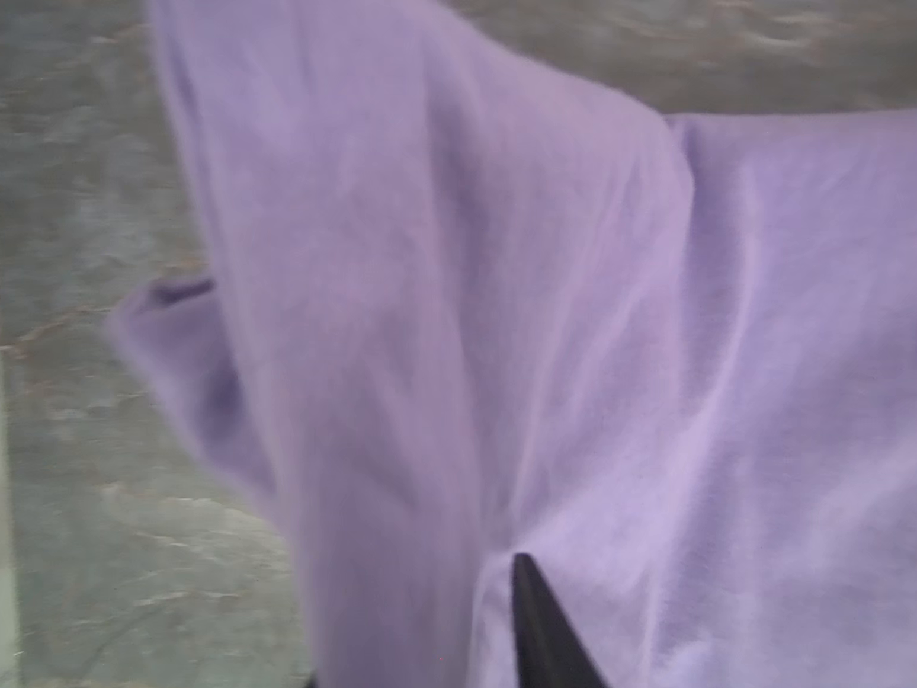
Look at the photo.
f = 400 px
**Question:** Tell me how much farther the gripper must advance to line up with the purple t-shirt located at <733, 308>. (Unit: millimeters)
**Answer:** 45 millimeters.

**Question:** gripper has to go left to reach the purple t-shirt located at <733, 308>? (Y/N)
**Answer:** N.

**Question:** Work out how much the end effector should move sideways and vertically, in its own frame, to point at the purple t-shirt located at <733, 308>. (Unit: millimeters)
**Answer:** Right by 82 millimeters, up by 47 millimeters.

